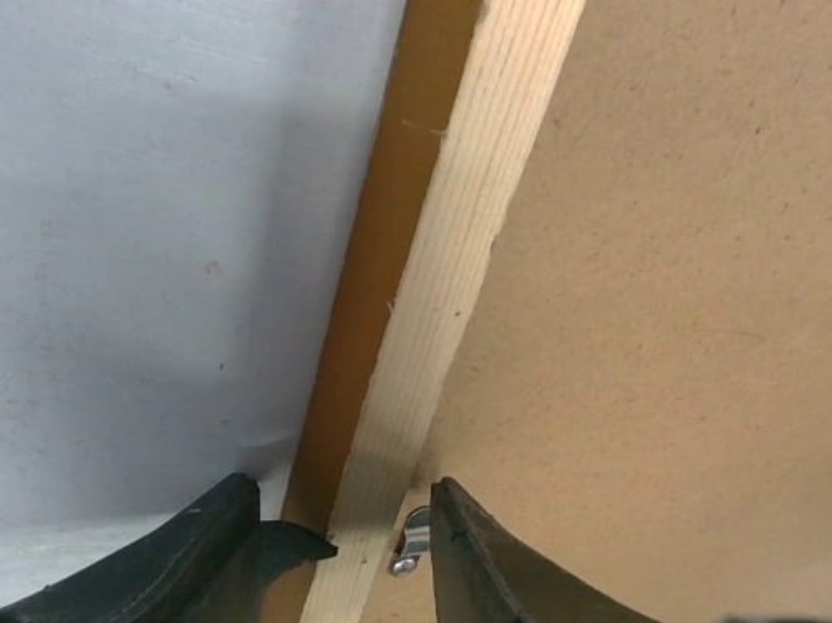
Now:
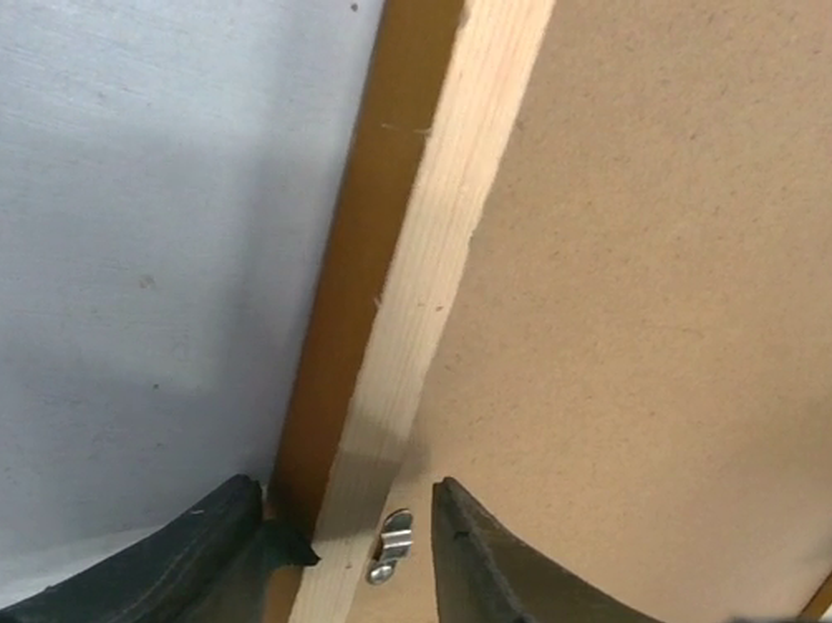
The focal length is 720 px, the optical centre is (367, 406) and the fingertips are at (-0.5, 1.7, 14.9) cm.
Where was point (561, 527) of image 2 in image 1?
[598, 528]
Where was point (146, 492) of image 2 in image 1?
[212, 467]
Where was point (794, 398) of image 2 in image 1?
out of view
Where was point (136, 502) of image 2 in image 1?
[203, 476]
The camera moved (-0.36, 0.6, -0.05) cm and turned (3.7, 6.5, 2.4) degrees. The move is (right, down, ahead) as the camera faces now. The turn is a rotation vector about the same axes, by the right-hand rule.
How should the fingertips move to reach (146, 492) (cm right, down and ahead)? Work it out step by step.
In image 1: (212, 467)
Lens distortion: small
With the camera's turn undone = (212, 467) rotated by (-3.7, -6.5, -2.4) degrees = (126, 525)
Shift in y = 525 − 492 = 33 px
Pixels from centre = 525 − 406 = 119 px
Depth = (focal length × move down − pixels from centre × move ahead) / shift = (720 × 0.6 − 119 × (-0.05)) / 33 = (432 − (-5.95)) / 33 = 437.95 / 33 = 13.3 cm
Right of the camera = (x − centre x) × depth / focal length = (146 − 367) × 13.3 / 720 = -4.1 cm
Down from the camera = (y − centre y) × depth / focal length = (492 − 406) × 13.3 / 720 = 1.6 cm
From the fingertips = (right, down, depth) − fingertips = (-4.1, 1.6, 13.3) − (-0.5, 1.7, 14.9) = (-3.6, -0.1, -1.6) cm
Is that point where the fingertips would close? maybe
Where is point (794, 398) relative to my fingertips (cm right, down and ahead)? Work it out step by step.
In image 1: out of view, so can't triangulate
Depth by eye ≈ 23.6 cm
Right of the camera ≈ 14.2 cm
Down from the camera ≈ -0.3 cm
From the fingertips = (right, down, depth) − fingertips = (14.2, -0.3, 23.6) − (-0.5, 1.7, 14.9) = (14.7, -2.0, 8.7) cm
Is that point where the fingertips would close? no
